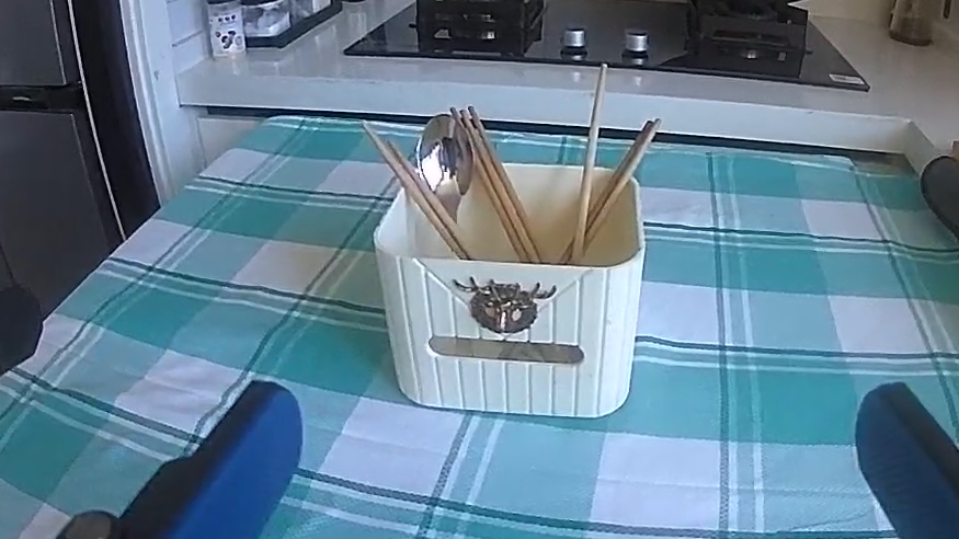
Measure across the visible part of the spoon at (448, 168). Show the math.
True span ≈ 5.6 cm
Edge pixels: (424, 127), (464, 195)
Span in the image = √((464 − 424)² + (195 − 127)²) = 79 px
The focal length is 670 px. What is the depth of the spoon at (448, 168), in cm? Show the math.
Distance from the camera = focal length × true span / span in the image = 670 × 5.6 / 79 = 47.5 cm
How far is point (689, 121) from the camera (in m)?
0.82
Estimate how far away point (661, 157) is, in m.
0.78
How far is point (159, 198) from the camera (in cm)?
89.1
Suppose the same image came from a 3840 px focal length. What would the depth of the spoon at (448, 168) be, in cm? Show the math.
Distance from the camera = focal length × true span / span in the image = 3840 × 5.6 / 79 = 272.2 cm
